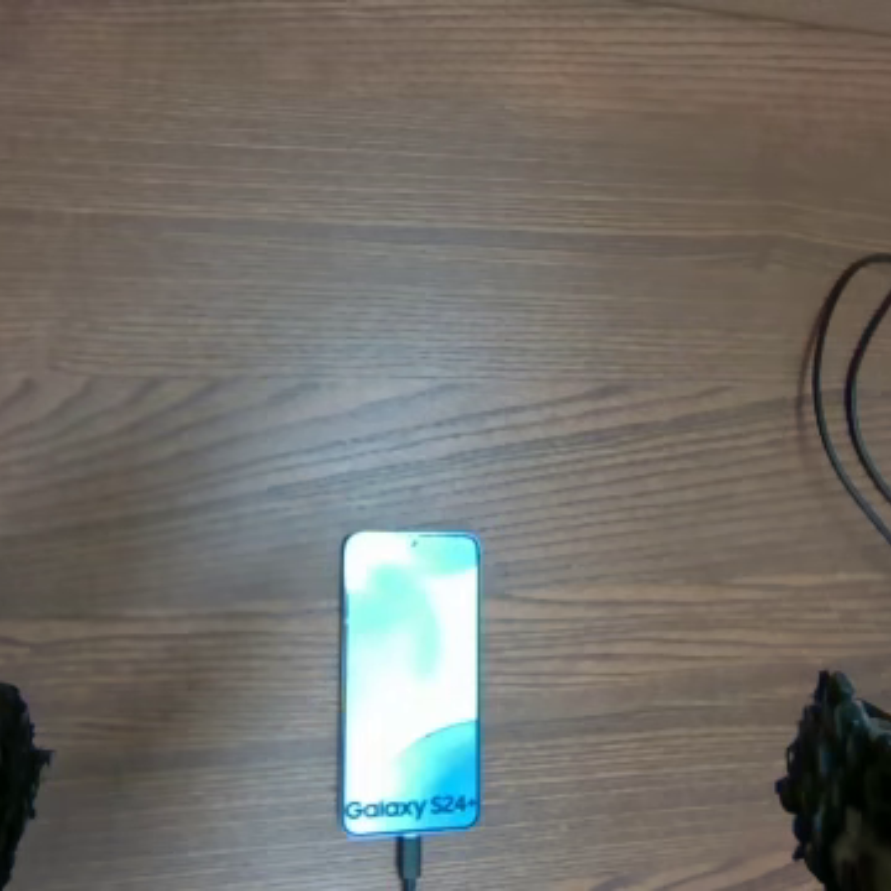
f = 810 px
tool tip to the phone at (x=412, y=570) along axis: 29.4 cm
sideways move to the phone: left 0.9 cm
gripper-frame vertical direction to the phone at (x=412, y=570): down
